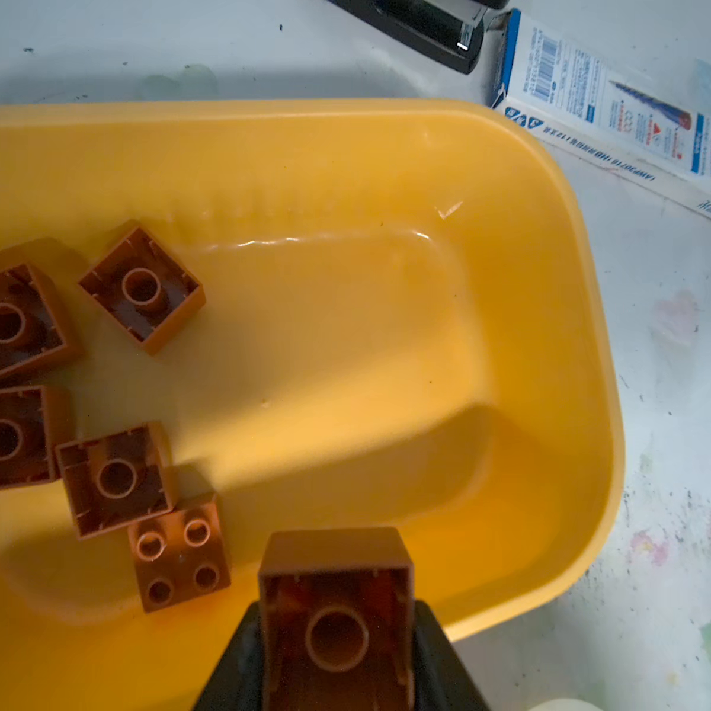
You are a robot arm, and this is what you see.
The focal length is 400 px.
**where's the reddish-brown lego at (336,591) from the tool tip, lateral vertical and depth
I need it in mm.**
Right: 0 millimeters; up: 11 millimeters; back: 3 millimeters

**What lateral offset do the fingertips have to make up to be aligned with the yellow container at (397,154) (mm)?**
Right: 24 millimeters

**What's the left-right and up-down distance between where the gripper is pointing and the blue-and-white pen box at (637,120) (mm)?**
Right: 169 millimeters; up: 109 millimeters

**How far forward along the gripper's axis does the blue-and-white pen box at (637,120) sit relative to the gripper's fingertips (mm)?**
194 millimeters

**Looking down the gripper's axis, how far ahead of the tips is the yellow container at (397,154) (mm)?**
106 millimeters

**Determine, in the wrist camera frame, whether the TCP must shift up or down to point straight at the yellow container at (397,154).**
Up

